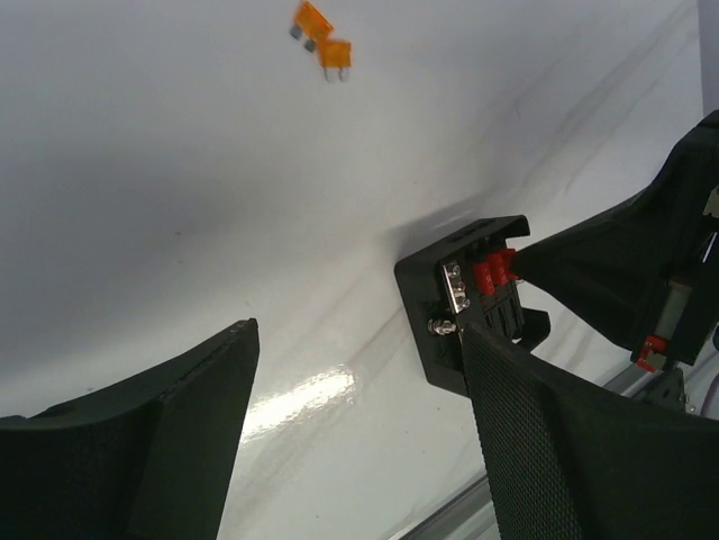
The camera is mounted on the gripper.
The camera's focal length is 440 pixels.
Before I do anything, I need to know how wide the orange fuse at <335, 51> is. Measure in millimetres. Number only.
17

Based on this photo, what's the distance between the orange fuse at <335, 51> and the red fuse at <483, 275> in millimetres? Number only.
147

